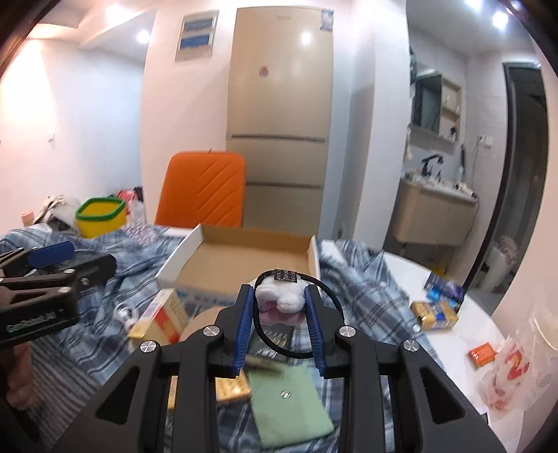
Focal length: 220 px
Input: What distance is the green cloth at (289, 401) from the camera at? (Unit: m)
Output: Maybe 0.169 m.
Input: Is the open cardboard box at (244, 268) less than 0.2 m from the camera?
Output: no
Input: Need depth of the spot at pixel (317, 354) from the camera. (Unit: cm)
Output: Approximately 7.1 cm.
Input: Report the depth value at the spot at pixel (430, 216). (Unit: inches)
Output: Estimated at 46.6 in.
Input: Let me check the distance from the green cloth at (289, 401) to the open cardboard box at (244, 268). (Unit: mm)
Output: It's about 248 mm.
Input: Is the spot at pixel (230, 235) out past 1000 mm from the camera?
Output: no
